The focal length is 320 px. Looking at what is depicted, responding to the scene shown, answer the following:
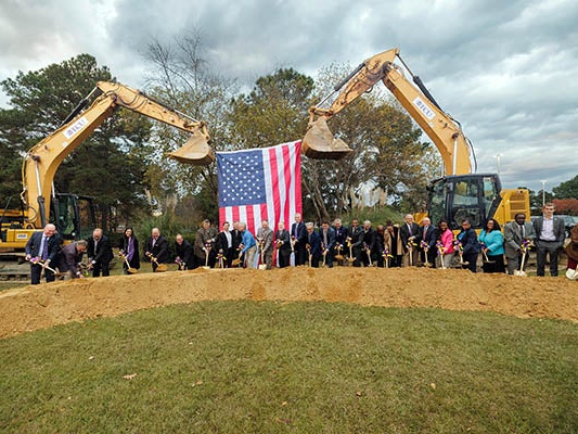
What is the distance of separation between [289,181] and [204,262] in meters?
3.87

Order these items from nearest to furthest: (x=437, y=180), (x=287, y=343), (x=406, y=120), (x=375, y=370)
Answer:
1. (x=375, y=370)
2. (x=287, y=343)
3. (x=437, y=180)
4. (x=406, y=120)

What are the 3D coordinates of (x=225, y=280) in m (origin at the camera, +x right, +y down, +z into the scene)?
(-1.33, 1.32, 6.68)

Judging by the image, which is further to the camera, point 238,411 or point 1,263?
point 1,263

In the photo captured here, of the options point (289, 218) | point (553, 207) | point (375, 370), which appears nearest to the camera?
point (375, 370)

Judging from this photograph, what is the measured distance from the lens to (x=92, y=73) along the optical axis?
917 inches

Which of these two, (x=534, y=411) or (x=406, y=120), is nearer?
(x=534, y=411)

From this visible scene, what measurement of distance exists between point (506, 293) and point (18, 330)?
775cm

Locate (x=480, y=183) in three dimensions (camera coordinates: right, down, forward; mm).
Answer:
(5115, -884, 8650)

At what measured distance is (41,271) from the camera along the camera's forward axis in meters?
7.04

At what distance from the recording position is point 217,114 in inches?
650

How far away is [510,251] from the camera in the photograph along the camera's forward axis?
7.45 metres

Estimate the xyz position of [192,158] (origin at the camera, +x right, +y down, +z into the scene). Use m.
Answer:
(-2.66, -1.60, 8.81)

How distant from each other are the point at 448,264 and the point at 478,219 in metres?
1.72

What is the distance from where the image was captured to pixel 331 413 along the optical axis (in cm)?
264

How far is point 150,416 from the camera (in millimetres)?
2630

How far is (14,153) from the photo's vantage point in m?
21.6

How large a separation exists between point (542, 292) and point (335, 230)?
16.6 feet

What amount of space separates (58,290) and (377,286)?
5603 mm

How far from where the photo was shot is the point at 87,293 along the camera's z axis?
5560 mm

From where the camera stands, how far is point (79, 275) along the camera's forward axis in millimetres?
7248

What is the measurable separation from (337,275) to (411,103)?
6044 mm

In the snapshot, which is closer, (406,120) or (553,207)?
(553,207)
